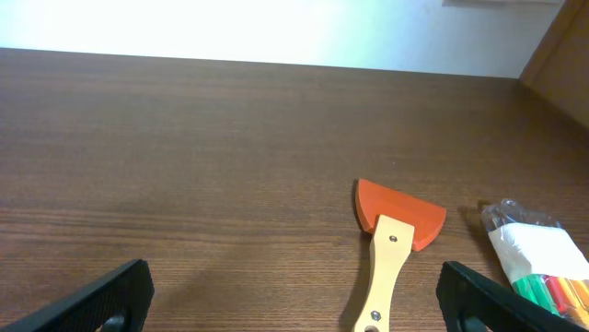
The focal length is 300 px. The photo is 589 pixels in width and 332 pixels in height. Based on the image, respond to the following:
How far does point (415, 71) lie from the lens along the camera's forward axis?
631 mm

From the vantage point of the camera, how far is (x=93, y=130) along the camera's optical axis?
0.383 meters

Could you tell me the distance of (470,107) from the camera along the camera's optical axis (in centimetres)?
52.9

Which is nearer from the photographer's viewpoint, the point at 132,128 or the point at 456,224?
the point at 456,224

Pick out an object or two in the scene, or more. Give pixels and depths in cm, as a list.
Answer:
- wooden handle (393, 234): 27.6 cm

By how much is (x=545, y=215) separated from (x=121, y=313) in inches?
14.69

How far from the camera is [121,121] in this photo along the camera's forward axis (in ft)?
1.326

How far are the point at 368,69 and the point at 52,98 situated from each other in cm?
55.0

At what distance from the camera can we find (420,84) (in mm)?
583

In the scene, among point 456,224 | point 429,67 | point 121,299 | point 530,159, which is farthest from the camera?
point 429,67

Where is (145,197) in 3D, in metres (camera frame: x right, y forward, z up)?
(-0.150, 0.306, -0.034)

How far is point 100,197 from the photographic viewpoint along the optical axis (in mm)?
301

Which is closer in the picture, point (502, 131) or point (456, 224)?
point (456, 224)

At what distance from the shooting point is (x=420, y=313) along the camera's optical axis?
24.0cm

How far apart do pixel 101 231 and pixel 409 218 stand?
0.963 feet

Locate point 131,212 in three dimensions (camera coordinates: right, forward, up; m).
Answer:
(-0.157, 0.290, -0.046)

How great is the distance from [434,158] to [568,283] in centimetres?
19.5

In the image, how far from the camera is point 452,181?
1.208 ft
